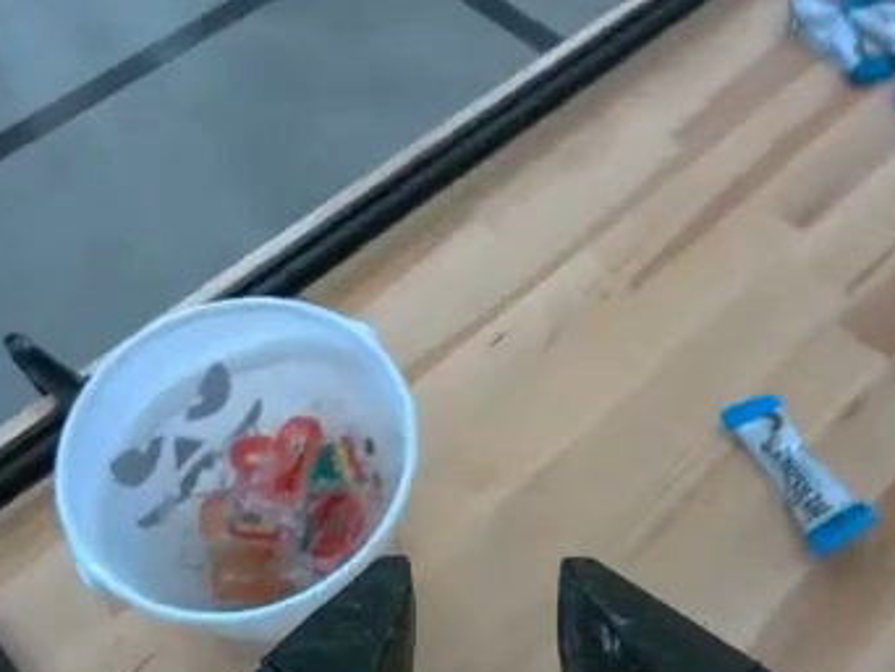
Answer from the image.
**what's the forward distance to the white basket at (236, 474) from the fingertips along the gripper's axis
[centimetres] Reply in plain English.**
29 cm or so.

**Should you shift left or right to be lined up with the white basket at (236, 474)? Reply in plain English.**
The answer is left.

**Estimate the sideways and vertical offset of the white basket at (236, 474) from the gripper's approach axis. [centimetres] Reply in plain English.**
Move the gripper 10 cm to the left and 10 cm down.

